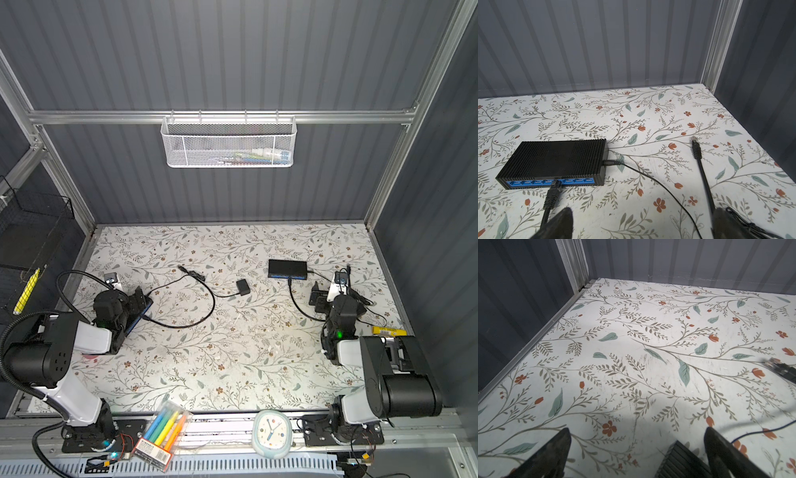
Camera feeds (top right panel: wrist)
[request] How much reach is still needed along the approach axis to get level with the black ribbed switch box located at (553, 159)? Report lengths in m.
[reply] 0.121 m
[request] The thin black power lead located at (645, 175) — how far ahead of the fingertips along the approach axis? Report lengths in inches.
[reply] 4.5 in
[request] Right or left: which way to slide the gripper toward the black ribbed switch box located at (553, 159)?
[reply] left
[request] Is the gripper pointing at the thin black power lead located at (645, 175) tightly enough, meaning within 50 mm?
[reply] no
